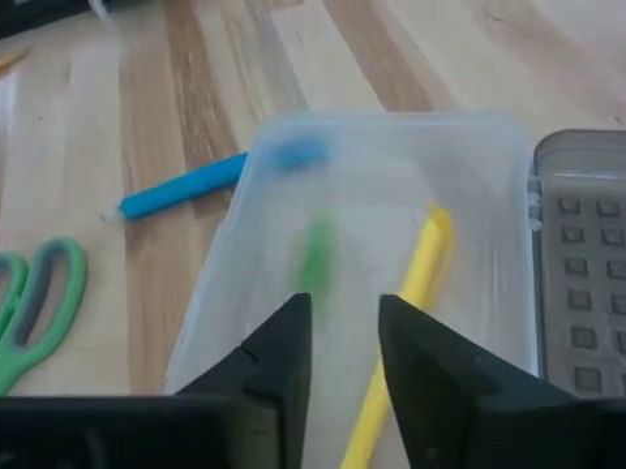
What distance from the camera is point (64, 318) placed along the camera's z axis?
0.726 ft

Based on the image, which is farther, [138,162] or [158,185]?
[138,162]

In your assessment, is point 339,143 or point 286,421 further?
point 339,143

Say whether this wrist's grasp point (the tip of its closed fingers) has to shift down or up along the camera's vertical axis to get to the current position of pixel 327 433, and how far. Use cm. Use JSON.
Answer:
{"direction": "down", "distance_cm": 6.3}

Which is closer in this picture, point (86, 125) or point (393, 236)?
point (393, 236)

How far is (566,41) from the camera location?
0.927 ft

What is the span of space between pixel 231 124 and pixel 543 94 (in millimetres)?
199

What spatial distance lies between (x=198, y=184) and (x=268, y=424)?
217mm

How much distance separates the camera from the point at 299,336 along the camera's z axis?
0.080 meters

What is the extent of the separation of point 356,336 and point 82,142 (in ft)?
0.809

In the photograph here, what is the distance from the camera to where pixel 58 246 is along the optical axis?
0.807 feet

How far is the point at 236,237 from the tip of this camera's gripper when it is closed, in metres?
0.113

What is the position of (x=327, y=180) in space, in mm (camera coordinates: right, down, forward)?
(8, -31, 244)

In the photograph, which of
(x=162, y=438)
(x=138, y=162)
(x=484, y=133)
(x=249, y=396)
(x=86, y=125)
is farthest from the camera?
(x=86, y=125)

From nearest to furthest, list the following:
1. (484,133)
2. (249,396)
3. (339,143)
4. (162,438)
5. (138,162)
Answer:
(162,438) → (249,396) → (484,133) → (339,143) → (138,162)

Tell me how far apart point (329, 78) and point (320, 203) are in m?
0.112

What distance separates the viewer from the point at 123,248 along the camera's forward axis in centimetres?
24.8

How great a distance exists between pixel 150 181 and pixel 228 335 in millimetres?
127

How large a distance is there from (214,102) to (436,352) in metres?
0.275

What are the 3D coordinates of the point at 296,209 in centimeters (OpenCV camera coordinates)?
(-0.9, -1.4, 23.7)

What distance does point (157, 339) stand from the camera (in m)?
0.213

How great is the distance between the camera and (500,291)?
183 mm

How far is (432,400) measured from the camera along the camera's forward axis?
2.81 inches

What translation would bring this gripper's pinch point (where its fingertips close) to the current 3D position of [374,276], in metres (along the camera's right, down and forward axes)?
(0.022, 0.002, 0.099)

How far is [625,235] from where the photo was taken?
0.653ft

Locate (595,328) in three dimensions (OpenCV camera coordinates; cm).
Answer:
(11.9, 4.0, 17.9)

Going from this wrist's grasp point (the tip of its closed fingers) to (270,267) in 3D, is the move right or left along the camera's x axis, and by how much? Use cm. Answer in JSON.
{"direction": "left", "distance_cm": 3.1}
